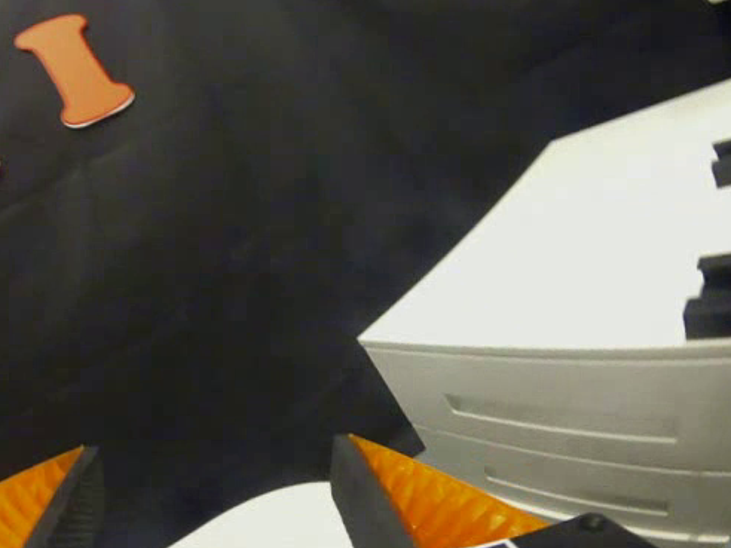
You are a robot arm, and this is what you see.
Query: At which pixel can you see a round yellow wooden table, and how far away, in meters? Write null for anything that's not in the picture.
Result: null
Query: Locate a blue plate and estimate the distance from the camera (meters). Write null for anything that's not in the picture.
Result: null
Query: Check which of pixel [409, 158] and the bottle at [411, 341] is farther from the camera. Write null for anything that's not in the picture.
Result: null
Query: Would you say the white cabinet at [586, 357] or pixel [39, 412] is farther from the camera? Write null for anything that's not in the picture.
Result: My answer is pixel [39, 412].
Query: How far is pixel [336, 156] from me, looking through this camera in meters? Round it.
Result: The camera is 1.11 m from pixel [336, 156].
